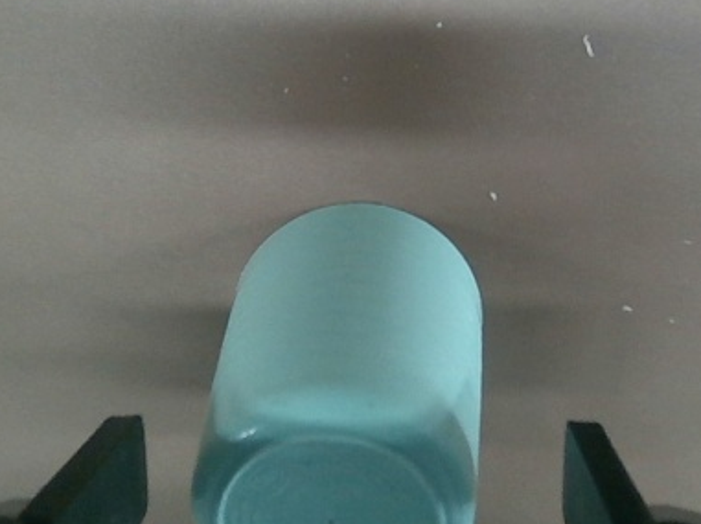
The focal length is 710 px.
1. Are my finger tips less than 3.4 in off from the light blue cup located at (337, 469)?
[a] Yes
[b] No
[a]
